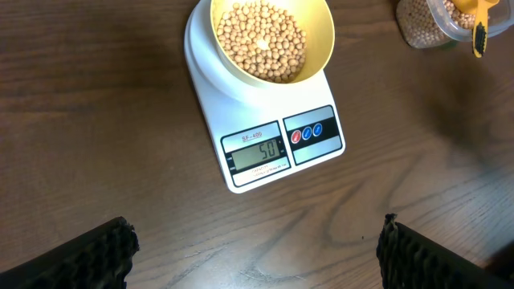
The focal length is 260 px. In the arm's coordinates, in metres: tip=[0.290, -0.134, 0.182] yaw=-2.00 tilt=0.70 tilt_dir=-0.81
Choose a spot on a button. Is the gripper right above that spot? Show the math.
Button: pixel (307, 133)
Spot straight below the gripper: (204, 208)
Offset right in the image ≈ 0.110 m
Offset up in the image ≈ 0.084 m
Image right, in the arm's axes = (cos(yaw), sin(yaw)) = (cos(-2.00), sin(-2.00)) = (-0.416, -0.909)
Image up, in the arm's axes = (-sin(yaw), cos(yaw)) = (0.909, -0.416)
Move = offset right × image right + offset up × image up = 0.110 × (-0.416, -0.909) + 0.084 × (0.909, -0.416) = (0.031, -0.135) m
Goal = tip + move = (0.290, -0.134) + (0.031, -0.135) = (0.321, -0.269) m
Distance to move = √(0.031² + (-0.135)²) = 0.139 m
Lined up (within 0.02 m)? 0.139 ≥ 0.02, so no
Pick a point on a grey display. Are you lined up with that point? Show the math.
Grey display: pixel (259, 152)
Spot straight below the gripper: (204, 208)
Offset right in the image ≈ 0.052 m
Offset up in the image ≈ 0.059 m
Image right, in the arm's axes = (cos(yaw), sin(yaw)) = (cos(-2.00), sin(-2.00)) = (-0.416, -0.909)
Image up, in the arm's axes = (-sin(yaw), cos(yaw)) = (0.909, -0.416)
Move = offset right × image right + offset up × image up = 0.052 × (-0.416, -0.909) + 0.059 × (0.909, -0.416) = (0.032, -0.072) m
Goal = tip + move = (0.290, -0.134) + (0.032, -0.072) = (0.322, -0.206) m
Distance to move = √(0.032² + (-0.072)²) = 0.079 m
Lined up (within 0.02 m)? 0.079 ≥ 0.02, so no
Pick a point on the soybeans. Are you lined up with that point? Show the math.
Soybeans: pixel (261, 40)
Spot straight below the gripper: (204, 208)
Offset right in the image ≈ 0.042 m
Offset up in the image ≈ 0.168 m
Image right, in the arm's axes = (cos(yaw), sin(yaw)) = (cos(-2.00), sin(-2.00)) = (-0.416, -0.909)
Image up, in the arm's axes = (-sin(yaw), cos(yaw)) = (0.909, -0.416)
Move = offset right × image right + offset up × image up = 0.042 × (-0.416, -0.909) + 0.168 × (0.909, -0.416) = (0.135, -0.108) m
Goal = tip + move = (0.290, -0.134) + (0.135, -0.108) = (0.425, -0.242) m
Distance to move = √(0.135² + (-0.108)²) = 0.173 m
Lined up (within 0.02 m)? 0.173 ≥ 0.02, so no
